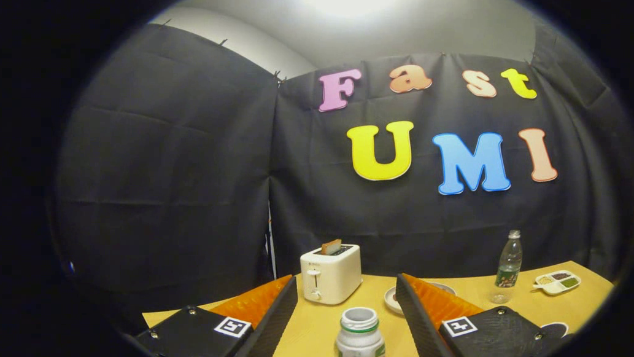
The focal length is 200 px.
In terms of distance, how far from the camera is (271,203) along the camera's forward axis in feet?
3.298

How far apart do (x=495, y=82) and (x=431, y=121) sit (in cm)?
56.7

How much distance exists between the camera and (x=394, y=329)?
265 millimetres

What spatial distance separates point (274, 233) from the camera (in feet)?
3.170

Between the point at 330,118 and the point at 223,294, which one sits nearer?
the point at 223,294

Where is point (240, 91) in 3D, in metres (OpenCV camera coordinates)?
(-0.441, -0.555, 0.962)

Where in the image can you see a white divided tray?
[558,282]

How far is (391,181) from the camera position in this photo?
78.3cm

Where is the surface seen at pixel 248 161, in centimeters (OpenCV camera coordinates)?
(-33.9, -10.2, 95.7)

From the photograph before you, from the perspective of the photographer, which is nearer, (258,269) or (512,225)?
(512,225)

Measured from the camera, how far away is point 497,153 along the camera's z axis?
23.49 inches

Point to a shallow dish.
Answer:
[391,300]

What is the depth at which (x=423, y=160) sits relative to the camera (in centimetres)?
74.5

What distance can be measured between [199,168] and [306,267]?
25.43 inches

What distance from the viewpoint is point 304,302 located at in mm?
437

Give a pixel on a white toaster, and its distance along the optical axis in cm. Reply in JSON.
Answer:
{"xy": [330, 273], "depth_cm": 41.4}

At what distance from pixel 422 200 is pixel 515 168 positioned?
0.481m

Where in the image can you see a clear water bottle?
[509,267]

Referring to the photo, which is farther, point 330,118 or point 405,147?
point 330,118

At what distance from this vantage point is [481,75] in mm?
688

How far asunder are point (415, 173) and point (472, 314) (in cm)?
77.5
